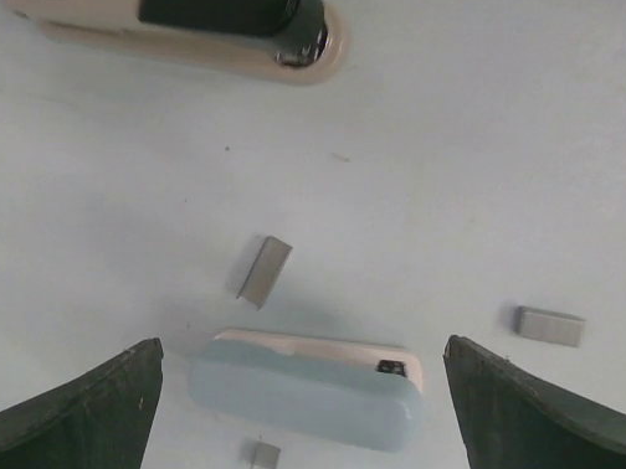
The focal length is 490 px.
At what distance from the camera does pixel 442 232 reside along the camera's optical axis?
0.22m

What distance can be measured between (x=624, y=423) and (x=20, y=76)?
28.4 cm

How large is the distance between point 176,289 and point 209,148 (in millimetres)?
76

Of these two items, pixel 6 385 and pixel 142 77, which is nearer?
pixel 142 77

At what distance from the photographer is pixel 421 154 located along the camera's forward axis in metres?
0.22

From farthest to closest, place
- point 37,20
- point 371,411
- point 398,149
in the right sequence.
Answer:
point 37,20 > point 398,149 > point 371,411

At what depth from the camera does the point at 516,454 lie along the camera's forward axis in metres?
0.10

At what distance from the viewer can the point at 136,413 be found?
120 mm

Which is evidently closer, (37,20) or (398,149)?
(398,149)

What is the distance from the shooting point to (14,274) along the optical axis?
0.27 meters

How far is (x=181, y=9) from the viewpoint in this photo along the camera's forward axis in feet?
0.59

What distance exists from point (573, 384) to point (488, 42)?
15.8 centimetres

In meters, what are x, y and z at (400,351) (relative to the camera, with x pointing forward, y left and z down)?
(0.234, -0.042, 0.057)

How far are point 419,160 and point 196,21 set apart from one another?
107 millimetres

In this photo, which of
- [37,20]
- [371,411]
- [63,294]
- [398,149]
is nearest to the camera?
[371,411]

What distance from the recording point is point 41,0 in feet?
0.69

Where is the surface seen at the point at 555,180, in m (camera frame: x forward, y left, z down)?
(0.207, -0.103, -0.023)

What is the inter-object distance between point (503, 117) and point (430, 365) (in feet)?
0.39

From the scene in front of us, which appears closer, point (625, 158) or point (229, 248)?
point (625, 158)

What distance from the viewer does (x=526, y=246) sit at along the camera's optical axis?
21.5 centimetres

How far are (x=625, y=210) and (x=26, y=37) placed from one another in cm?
28.9

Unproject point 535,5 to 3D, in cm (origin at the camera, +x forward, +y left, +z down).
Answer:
(19.6, -8.9, -9.1)

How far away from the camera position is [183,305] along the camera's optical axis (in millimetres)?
253
